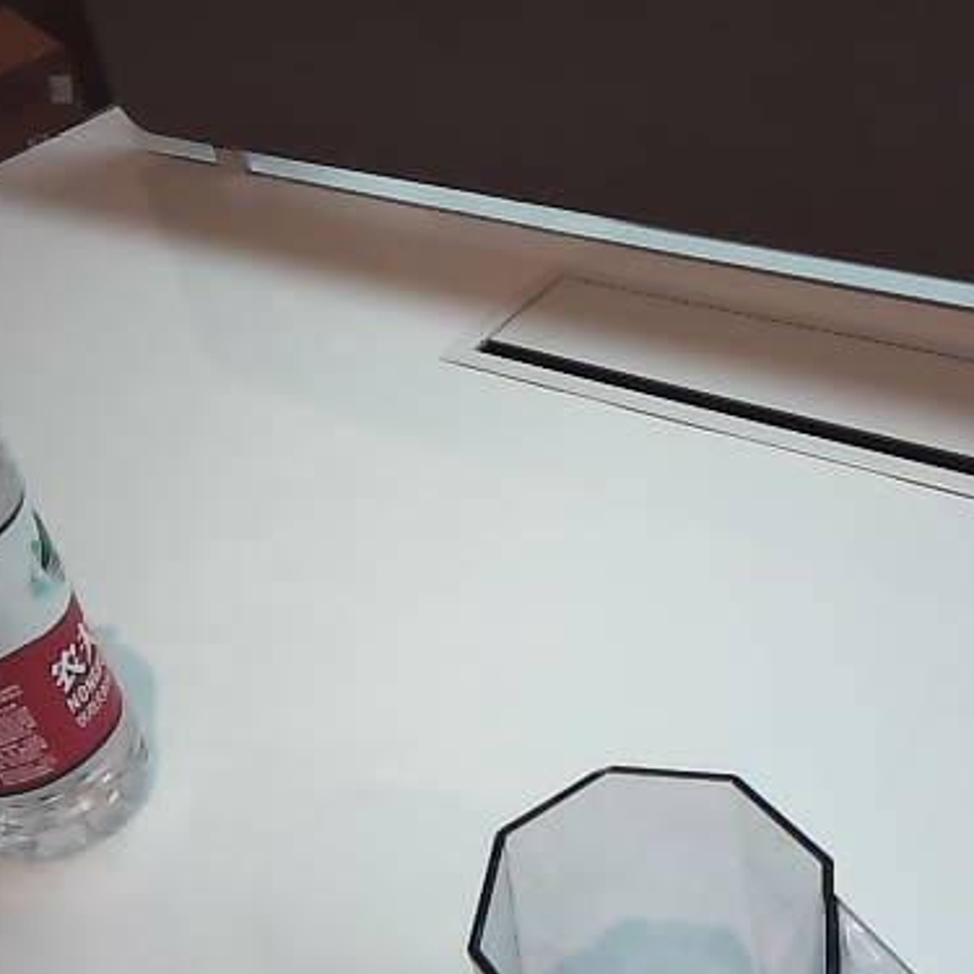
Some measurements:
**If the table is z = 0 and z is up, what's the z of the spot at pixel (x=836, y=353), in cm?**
0.0

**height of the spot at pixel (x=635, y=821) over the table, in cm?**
9.0

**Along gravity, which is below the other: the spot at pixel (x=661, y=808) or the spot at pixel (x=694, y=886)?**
spot at pixel (x=694, y=886)

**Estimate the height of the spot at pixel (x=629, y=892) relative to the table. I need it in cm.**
6.4

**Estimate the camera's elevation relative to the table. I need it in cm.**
32.0

